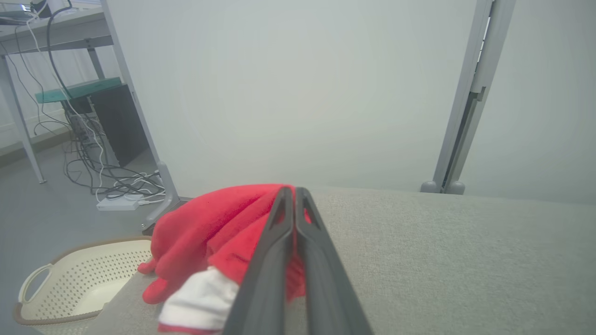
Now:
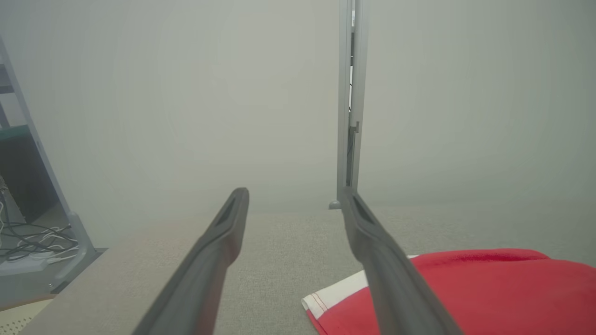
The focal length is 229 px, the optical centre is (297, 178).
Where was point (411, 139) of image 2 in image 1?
[552, 116]
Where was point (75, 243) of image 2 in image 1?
[161, 189]
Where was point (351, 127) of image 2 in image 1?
[472, 93]
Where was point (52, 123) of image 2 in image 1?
[147, 74]
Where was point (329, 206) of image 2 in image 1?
[421, 187]
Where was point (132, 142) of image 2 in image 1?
[219, 97]
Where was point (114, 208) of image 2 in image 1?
[197, 162]
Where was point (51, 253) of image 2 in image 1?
[141, 196]
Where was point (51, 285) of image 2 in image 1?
[143, 225]
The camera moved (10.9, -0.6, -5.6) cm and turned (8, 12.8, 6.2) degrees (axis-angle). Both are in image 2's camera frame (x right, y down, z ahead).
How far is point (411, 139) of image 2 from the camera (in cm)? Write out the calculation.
Match in image 1: (552, 116)
Lens distortion: too large to triangulate
Estimated depth ≈ 71.1 cm
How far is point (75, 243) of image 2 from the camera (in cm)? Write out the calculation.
Match in image 1: (161, 189)
Lens distortion: too large to triangulate
Estimated depth ≈ 103.9 cm
